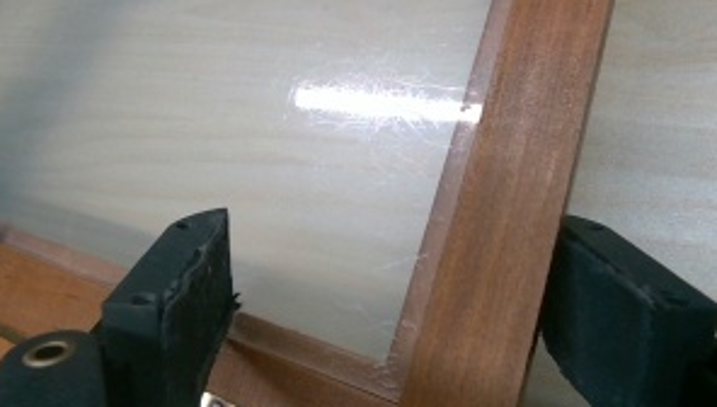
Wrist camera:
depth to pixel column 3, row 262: 13.2 centimetres
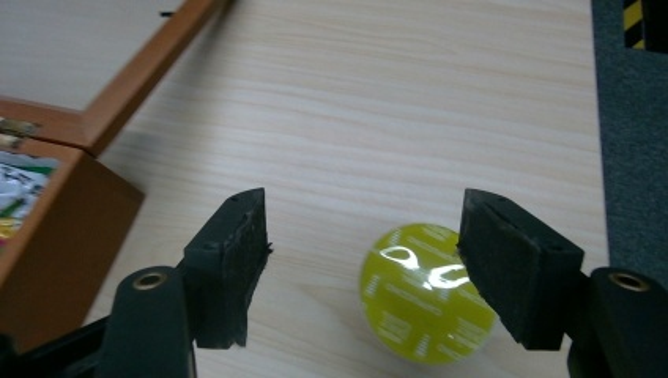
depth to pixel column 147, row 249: 18.3 centimetres
